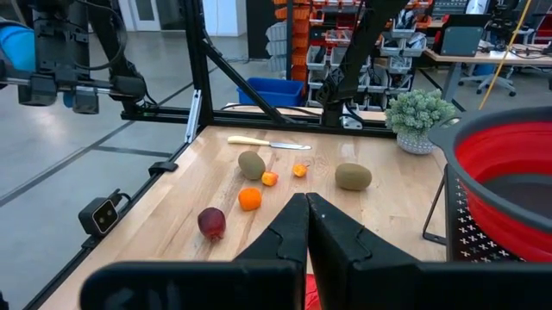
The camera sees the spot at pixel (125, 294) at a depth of 0.04 m.
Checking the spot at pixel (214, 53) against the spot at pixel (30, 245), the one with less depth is the spot at pixel (214, 53).
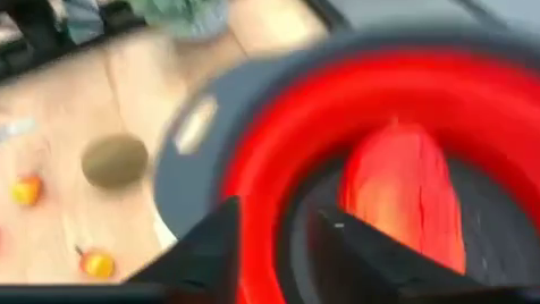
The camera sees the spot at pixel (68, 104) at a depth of 0.47 m.
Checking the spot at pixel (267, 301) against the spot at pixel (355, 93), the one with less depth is the spot at pixel (267, 301).
